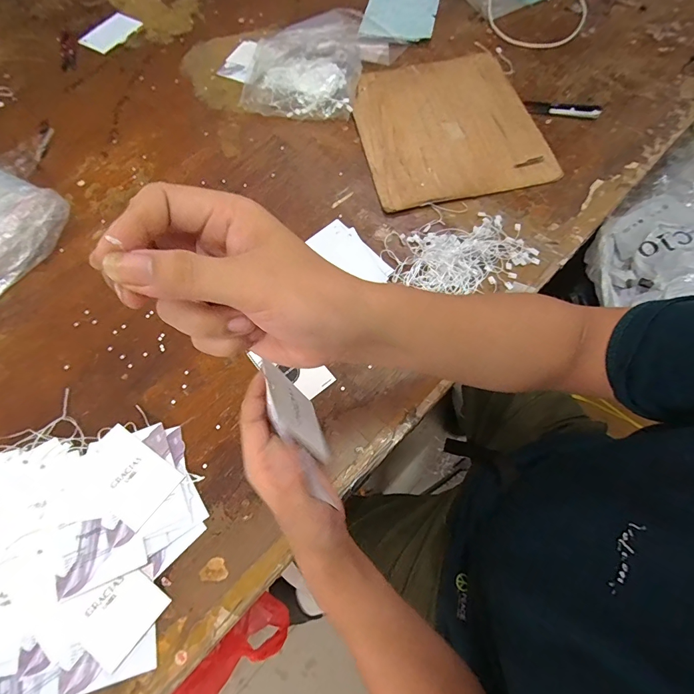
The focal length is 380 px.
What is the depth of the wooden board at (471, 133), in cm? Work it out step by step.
Edge pixels: (362, 145), (530, 115)
Actual size ≈ 25.3 cm
Size in the image = √((530 - 362)² + (145 - 115)²) = 171 px
Depth = focal length · actual size / size in the image = 380 · 25.3 / 171 = 56.2 cm
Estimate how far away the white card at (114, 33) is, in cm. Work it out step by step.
Edge pixels: (78, 42), (142, 22)
Actual size ≈ 12.3 cm
Size in the image = √((142 - 78)² + (42 - 22)²) = 67 px
Depth = focal length · actual size / size in the image = 380 · 12.3 / 67 = 69.8 cm
